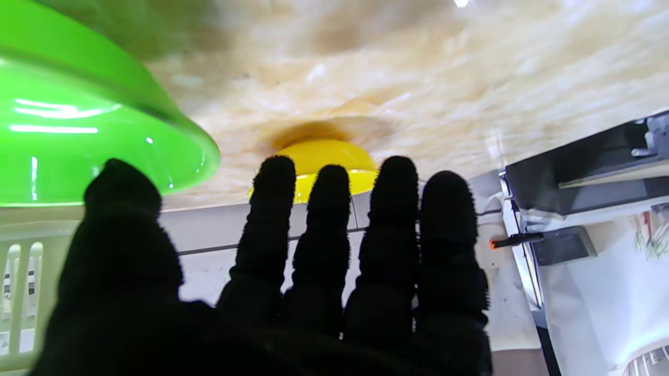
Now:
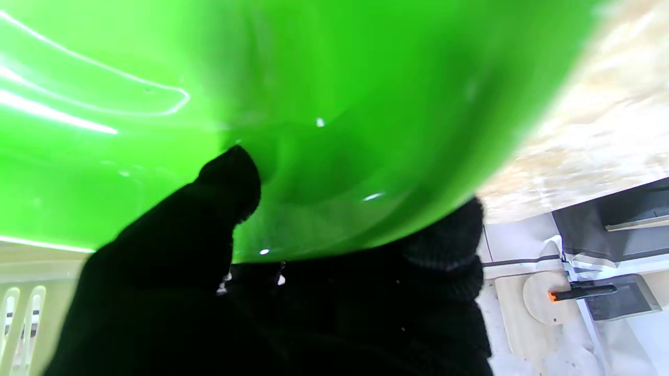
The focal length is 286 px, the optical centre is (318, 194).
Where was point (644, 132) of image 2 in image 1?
[526, 107]
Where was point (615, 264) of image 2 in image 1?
[563, 217]
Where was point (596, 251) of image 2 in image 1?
[547, 206]
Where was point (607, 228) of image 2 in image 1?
[559, 186]
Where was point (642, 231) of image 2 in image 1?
[590, 188]
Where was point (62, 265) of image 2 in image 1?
[54, 224]
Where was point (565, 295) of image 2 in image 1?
[502, 243]
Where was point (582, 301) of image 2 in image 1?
[521, 248]
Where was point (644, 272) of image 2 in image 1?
[587, 224]
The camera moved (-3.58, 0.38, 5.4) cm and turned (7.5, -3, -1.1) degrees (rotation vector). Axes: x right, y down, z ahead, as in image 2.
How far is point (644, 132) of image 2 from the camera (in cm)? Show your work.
Same point in image 1: (526, 107)
Lens distortion: too large to triangulate
Estimated depth ≈ 21.5 cm
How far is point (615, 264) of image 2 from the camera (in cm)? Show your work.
Same point in image 1: (563, 217)
Lens distortion: too large to triangulate
Estimated depth ≈ 110.1 cm
